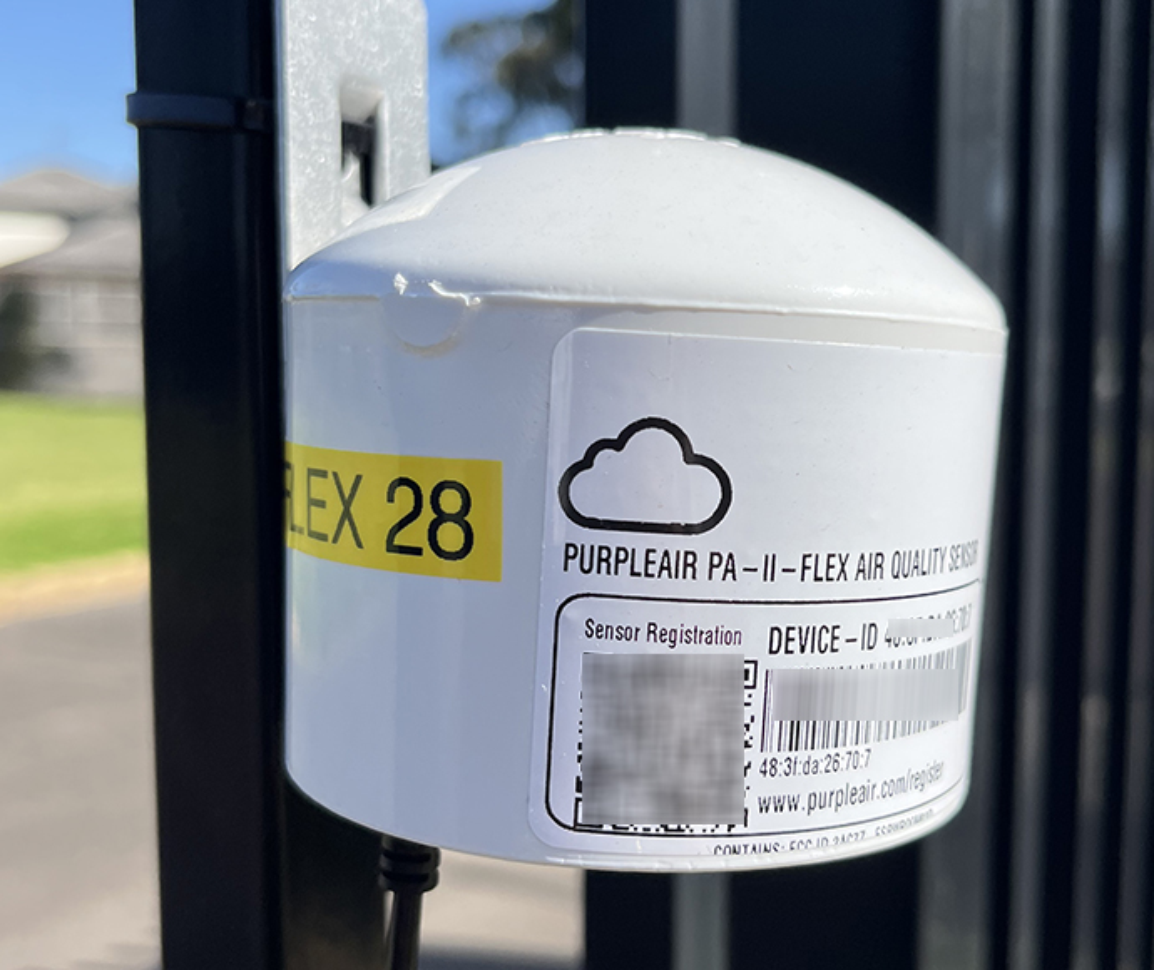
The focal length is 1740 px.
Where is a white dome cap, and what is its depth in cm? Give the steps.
Position in the image: (649, 236)
Edges: (313, 256), (975, 276)
Size in the image = √((975 - 313)² + (276 - 256)²) = 662 px
Real size ≈ 8.2 cm
Depth = focal length × real size / size in the image = 1740 × 8.2 / 662 = 21.6 cm
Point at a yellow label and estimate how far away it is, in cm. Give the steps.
Position in the image: (395, 510)
Edges: (285, 494), (500, 529)
Size in the image = √((500 - 285)² + (529 - 494)²) = 218 px
Real size ≈ 2.7 cm
Depth = focal length × real size / size in the image = 1740 × 2.7 / 218 = 21.6 cm
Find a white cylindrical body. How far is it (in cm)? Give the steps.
Position in the image: (638, 509)
Edges: (612, 137), (663, 865)
Size in the image = √((663 - 612)² + (865 - 137)²) = 730 px
Real size ≈ 8.9 cm
Depth = focal length × real size / size in the image = 1740 × 8.9 / 730 = 21.2 cm
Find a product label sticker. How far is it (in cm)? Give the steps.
Position in the image: (756, 596)
Edges: (706, 852), (811, 345)
Size in the image = √((811 - 706)² + (852 - 345)²) = 518 px
Real size ≈ 6.3 cm
Depth = focal length × real size / size in the image = 1740 × 6.3 / 518 = 21.2 cm
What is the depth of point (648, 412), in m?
0.205
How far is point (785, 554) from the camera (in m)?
0.209
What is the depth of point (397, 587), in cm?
21.5
